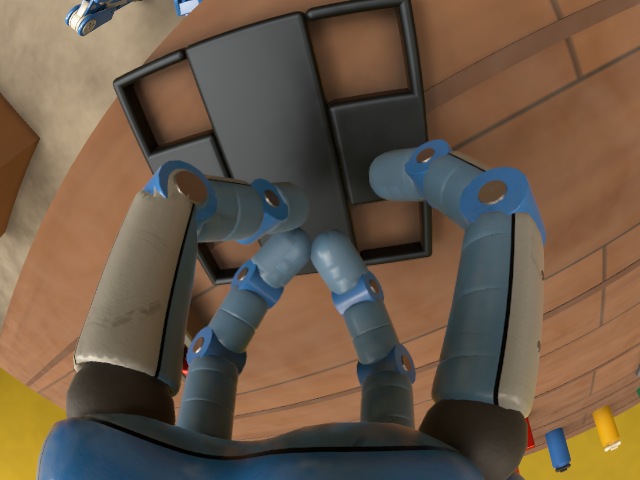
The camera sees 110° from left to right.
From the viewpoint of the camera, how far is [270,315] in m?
0.246

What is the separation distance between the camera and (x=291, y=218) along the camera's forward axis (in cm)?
11.4

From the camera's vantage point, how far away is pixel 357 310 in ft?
0.416

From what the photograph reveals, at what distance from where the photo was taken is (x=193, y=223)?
0.226 ft

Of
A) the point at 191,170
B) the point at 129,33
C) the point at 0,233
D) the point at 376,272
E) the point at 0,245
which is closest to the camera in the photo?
the point at 191,170

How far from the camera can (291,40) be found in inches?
4.58

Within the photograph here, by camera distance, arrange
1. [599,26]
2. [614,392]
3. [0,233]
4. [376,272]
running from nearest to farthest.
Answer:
[599,26], [376,272], [614,392], [0,233]

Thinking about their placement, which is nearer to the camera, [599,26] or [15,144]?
[599,26]

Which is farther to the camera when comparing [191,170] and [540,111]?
[540,111]

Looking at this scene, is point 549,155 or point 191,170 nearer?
point 191,170

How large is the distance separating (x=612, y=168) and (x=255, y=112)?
0.711ft

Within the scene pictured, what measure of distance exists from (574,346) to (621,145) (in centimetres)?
24.8

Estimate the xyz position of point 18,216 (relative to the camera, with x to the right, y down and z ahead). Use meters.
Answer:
(-1.441, -0.112, 1.126)

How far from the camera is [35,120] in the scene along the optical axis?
0.843 m

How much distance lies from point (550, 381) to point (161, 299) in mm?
471

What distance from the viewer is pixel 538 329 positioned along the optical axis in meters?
0.048

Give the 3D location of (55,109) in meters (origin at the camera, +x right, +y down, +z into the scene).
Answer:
(-0.909, -0.448, 0.827)

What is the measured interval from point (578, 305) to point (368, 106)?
267 millimetres

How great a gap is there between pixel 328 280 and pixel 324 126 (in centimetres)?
6.6

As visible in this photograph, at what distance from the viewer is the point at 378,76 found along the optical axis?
0.136 metres

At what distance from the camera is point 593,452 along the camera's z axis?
213.1 centimetres

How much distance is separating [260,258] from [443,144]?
3.14 inches

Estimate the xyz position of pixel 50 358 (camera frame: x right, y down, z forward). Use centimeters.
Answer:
(-40.4, 17.7, 36.1)
